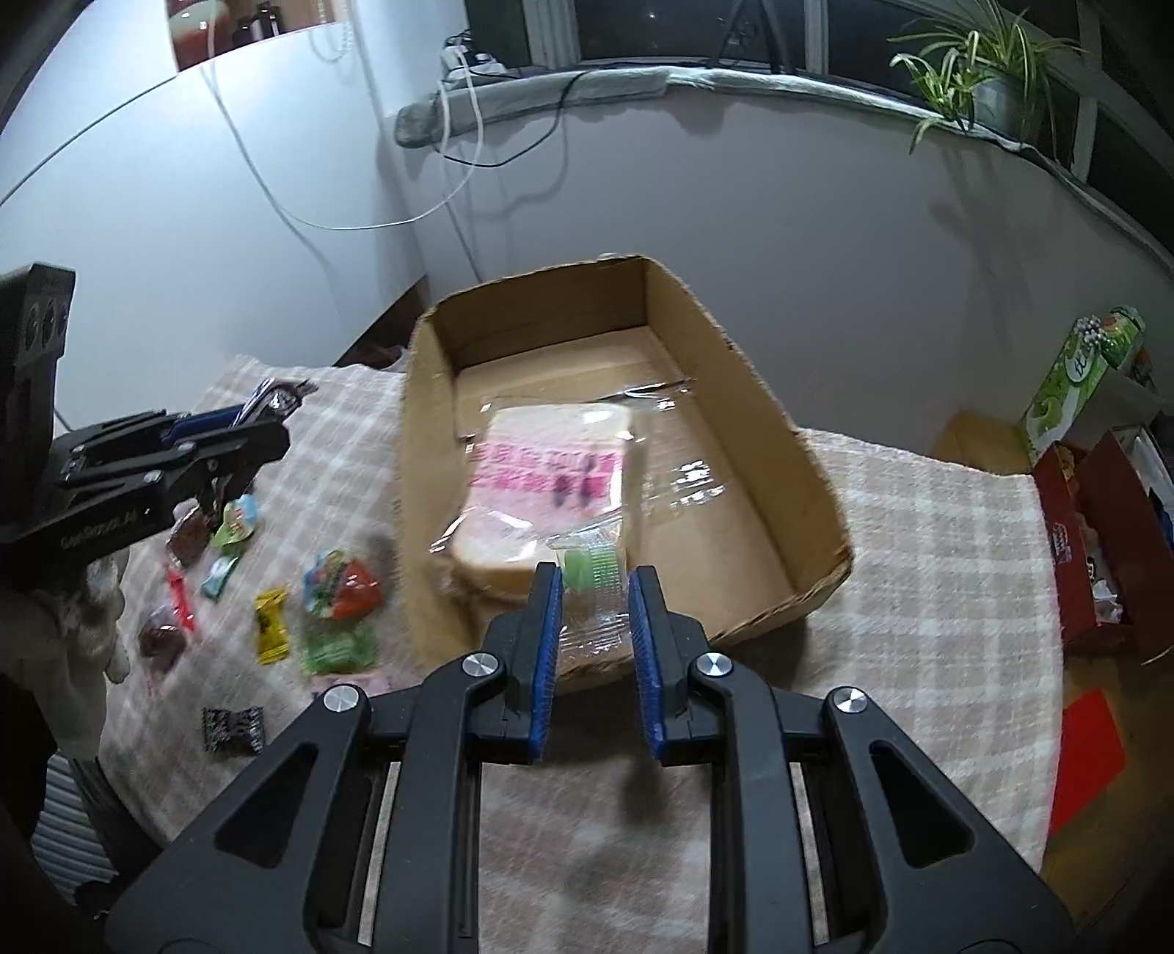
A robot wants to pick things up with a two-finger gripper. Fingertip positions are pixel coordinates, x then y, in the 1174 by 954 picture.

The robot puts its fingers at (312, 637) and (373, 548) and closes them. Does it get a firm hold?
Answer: Yes

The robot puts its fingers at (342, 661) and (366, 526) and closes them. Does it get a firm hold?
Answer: Yes

